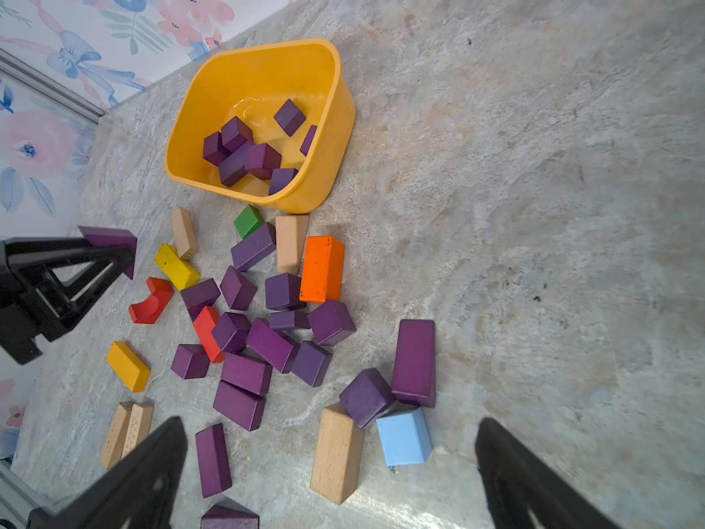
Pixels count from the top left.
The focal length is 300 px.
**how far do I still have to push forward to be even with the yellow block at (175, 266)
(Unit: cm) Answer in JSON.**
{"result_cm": 33}

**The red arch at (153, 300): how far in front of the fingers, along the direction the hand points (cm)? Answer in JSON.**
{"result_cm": 31}

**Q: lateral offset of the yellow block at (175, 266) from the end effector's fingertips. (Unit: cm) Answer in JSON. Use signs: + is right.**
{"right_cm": -24}

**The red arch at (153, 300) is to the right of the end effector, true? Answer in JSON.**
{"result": false}

